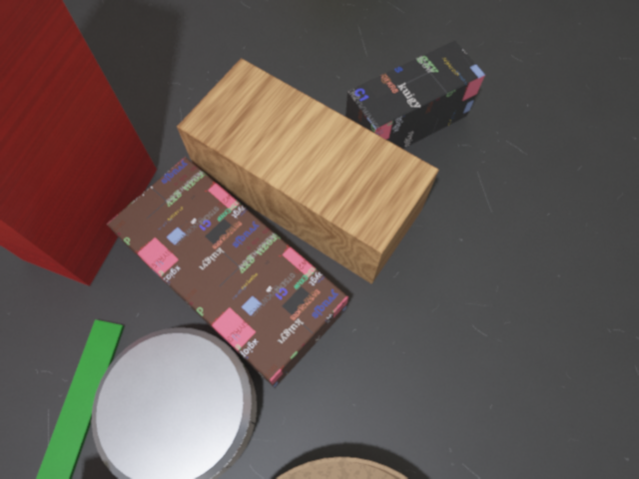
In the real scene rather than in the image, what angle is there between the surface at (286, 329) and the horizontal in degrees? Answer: 0 deg
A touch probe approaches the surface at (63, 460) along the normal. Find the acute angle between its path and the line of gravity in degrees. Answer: 0 deg
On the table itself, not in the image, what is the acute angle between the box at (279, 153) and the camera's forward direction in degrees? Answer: 56 deg
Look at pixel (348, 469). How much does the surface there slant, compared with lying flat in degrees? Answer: 0 deg
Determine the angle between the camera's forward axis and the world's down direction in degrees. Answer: 23 deg
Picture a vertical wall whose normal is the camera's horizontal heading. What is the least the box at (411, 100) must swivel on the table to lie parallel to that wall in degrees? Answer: 30 deg
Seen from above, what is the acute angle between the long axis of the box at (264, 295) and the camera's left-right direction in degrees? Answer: 42 deg
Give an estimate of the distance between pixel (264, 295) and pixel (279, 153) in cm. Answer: 8 cm
